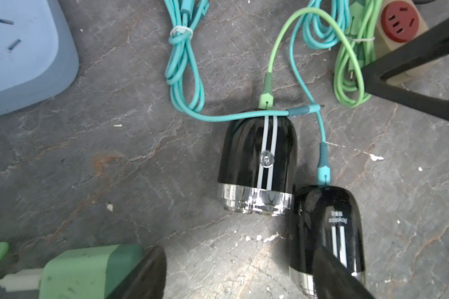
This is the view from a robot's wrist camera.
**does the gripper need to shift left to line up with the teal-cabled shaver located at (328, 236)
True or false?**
False.

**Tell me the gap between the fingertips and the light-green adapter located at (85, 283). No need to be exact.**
Approximately 9 centimeters.

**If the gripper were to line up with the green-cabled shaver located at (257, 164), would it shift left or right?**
Right.

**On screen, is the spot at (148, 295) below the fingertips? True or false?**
True.

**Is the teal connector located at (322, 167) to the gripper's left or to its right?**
Right.

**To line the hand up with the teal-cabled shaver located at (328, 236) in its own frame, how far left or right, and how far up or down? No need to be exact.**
6 centimeters right and 4 centimeters down.

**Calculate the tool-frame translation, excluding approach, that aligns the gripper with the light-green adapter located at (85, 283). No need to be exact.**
8 centimeters left and 3 centimeters down.

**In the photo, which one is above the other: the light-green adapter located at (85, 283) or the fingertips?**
The fingertips.

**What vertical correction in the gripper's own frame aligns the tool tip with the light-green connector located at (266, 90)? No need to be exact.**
4 centimeters up.

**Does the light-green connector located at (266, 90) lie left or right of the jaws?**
Right.

